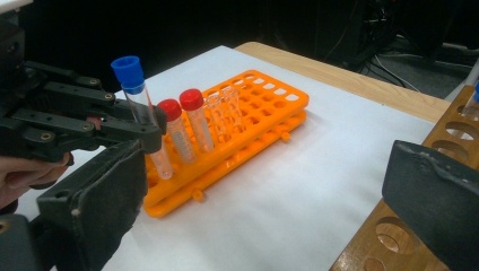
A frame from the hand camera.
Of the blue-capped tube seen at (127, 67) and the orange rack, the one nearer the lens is the blue-capped tube.
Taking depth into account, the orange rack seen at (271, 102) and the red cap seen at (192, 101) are 14 cm apart.
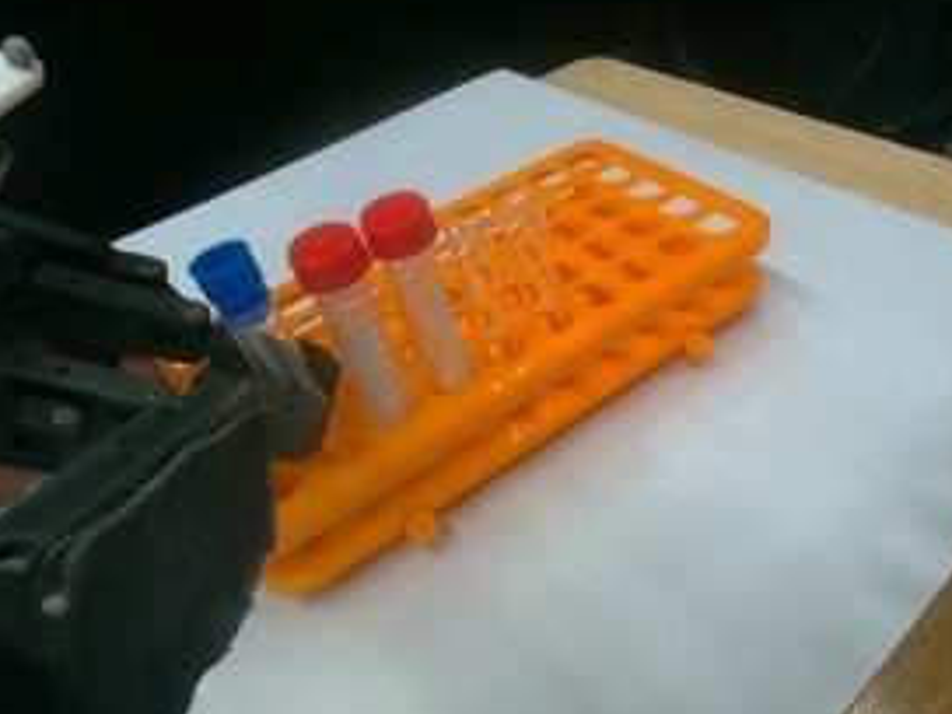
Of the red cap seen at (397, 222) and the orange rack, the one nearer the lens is the red cap.
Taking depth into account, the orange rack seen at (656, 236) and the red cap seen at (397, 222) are 14 cm apart.
